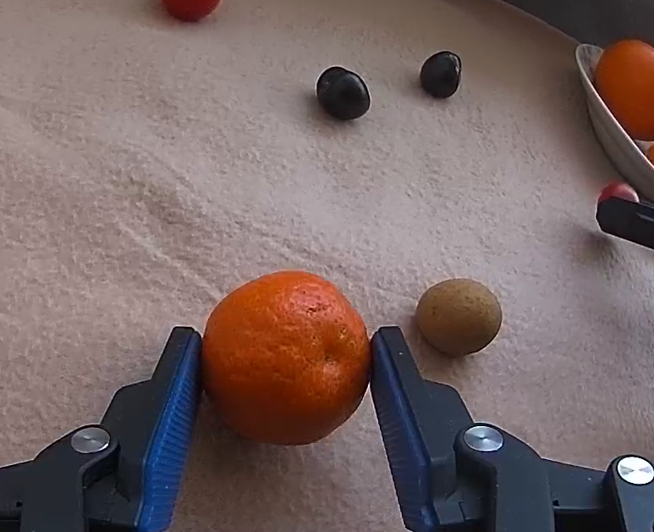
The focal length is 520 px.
Which is closer to the camera if you compare the surface at (508,341) and the surface at (480,46)?
Answer: The surface at (508,341).
Tell me how far into the scene the surface at (66,442) sits, measured from the camera. Use cm.
Answer: About 7.6 cm.
Need depth of the surface at (439,313) from the camera. Use cm.
Answer: About 16.0 cm.
What's the 3D distance the surface at (480,46) to the surface at (626,177) (cm)?
Answer: About 13.1 cm.
What's the distance to the surface at (185,114) from the camera position (cm)?
Answer: About 17.8 cm.
Can you tell if the surface at (641,406) is more than 8 cm away from the camera?
Answer: Yes.
please estimate depth for the surface at (626,177)
Use cm.
Answer: About 30.0 cm.
